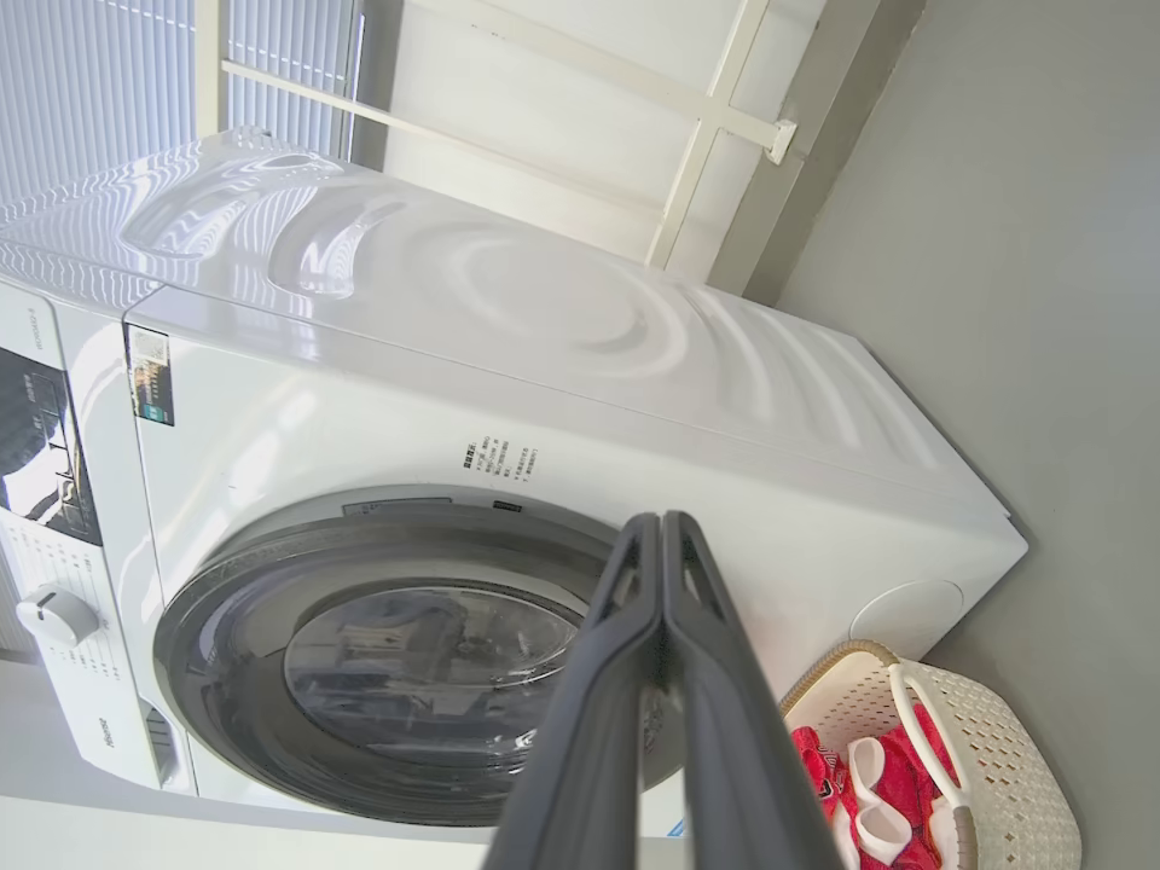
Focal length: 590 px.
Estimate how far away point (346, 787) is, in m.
0.636
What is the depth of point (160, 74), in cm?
112.5
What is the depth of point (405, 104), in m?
1.188
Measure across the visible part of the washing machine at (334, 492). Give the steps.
True span ~ 91.8 cm
Edges: (21, 598), (822, 327)
Span in pixels = sqrt((822 - 21)**2 + (598 - 327)**2) = 846 px
